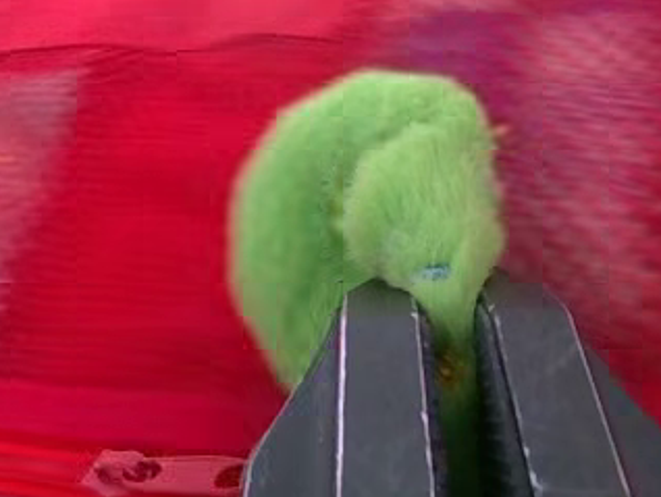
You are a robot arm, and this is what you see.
The spot at (454, 404) is how far from the camera? No need to be exact. 79 mm
whether the spot at (36, 75) is farther from the viewer than the spot at (275, 466)
(yes/no) yes
How much distance separates the camera from the spot at (107, 119)? No need to be exact. 188 mm
Need depth of the spot at (331, 454) from the camera. No need to be exact. 63 mm
Depth reading at the spot at (283, 231)? No need to be exact. 102 mm
Camera distance of the spot at (458, 177)? No need to be exact. 89 mm
